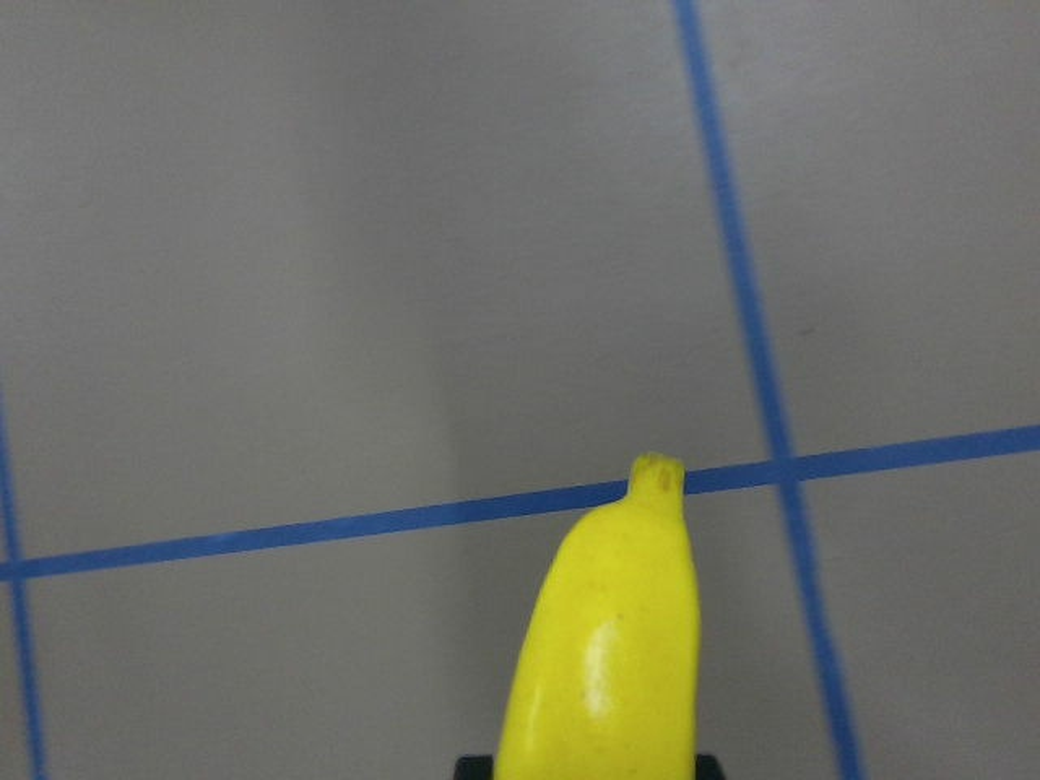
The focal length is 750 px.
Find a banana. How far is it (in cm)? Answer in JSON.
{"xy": [605, 681], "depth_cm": 14.1}
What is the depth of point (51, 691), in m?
0.390
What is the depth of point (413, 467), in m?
0.355
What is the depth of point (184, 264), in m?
0.387
